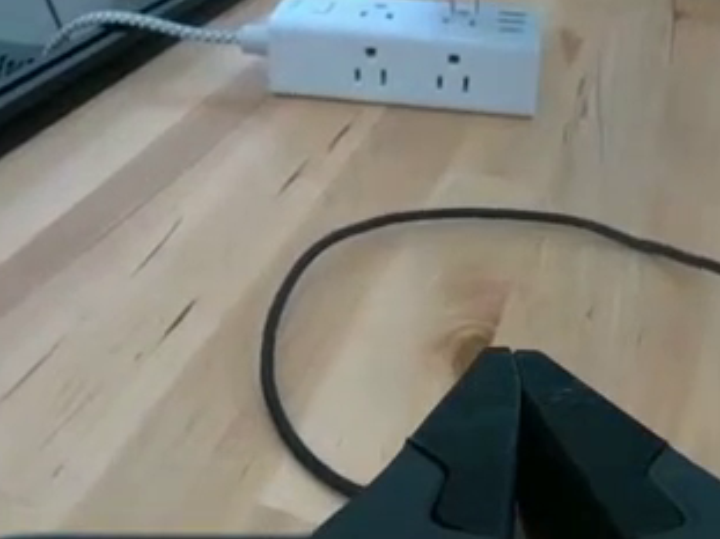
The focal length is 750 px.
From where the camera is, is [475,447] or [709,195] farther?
[709,195]

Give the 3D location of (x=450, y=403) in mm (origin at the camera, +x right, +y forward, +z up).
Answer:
(11, 86, -15)

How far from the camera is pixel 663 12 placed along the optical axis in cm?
48.3

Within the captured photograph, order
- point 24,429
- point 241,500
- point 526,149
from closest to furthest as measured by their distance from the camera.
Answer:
1. point 241,500
2. point 24,429
3. point 526,149

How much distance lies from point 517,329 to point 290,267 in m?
0.09

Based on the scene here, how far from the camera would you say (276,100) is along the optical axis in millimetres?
385

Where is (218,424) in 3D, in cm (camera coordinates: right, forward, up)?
(-3.9, 22.1, -4.4)

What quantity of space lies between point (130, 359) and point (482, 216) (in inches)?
5.51

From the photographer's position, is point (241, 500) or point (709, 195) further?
point (709, 195)

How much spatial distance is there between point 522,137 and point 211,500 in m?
0.23

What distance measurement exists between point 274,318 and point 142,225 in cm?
8.2

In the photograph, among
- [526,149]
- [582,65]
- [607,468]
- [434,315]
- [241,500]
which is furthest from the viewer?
[582,65]

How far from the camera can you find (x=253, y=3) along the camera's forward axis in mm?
490

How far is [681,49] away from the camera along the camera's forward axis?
43.3cm

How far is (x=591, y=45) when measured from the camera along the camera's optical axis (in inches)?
17.34

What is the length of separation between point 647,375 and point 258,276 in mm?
137

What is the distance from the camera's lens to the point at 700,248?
0.914 ft

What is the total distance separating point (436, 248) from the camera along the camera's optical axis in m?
0.28

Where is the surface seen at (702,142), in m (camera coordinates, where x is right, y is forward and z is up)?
(0.165, 0.345, 0.061)

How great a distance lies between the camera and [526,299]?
258 millimetres

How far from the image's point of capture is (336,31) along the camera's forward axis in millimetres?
366

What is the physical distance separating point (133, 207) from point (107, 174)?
0.098ft

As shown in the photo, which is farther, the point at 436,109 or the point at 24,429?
the point at 436,109
